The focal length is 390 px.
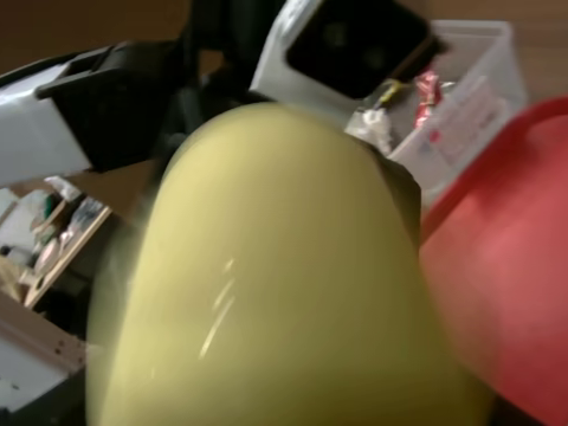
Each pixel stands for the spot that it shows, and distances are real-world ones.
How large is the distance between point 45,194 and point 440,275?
2.206 m

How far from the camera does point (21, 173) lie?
0.801 ft

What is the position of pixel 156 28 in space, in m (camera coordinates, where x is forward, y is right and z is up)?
(0.779, -0.262, 0.379)

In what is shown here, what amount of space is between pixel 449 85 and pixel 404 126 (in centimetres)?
7.5

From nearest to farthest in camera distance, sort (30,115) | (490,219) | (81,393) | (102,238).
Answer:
(81,393) < (30,115) < (490,219) < (102,238)

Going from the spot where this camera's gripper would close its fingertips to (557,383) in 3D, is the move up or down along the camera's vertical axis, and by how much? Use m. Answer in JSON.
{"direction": "down", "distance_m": 0.088}

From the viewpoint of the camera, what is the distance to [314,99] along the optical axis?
0.557 feet

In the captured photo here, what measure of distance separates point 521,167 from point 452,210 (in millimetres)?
76

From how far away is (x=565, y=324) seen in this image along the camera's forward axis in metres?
0.292

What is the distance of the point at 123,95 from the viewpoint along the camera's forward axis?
211mm

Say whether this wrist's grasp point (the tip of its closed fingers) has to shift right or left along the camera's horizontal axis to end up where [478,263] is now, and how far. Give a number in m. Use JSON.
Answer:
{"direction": "right", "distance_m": 0.185}

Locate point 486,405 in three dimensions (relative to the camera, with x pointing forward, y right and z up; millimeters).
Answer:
(62, 33, -31)

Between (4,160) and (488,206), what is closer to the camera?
(4,160)

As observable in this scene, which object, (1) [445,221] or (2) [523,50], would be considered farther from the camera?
(2) [523,50]

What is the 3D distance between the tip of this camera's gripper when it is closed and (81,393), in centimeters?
4.5

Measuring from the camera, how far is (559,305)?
30.2 cm

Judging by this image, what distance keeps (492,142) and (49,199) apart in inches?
86.04

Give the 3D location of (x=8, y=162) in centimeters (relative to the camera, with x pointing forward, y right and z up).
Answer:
(23.8, -17.5, 3.2)

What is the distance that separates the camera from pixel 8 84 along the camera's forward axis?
0.754ft

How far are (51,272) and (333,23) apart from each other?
2207mm

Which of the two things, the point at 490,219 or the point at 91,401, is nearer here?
the point at 91,401

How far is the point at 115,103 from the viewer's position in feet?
0.701

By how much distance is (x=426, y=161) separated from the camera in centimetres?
39.4

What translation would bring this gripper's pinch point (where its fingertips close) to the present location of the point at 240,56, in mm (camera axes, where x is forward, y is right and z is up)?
(113, -21, 120)

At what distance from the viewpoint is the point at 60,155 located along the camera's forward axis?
9.24 inches

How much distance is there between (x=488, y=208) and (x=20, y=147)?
15.74 inches

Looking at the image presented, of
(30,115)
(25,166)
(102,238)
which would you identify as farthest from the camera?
(102,238)
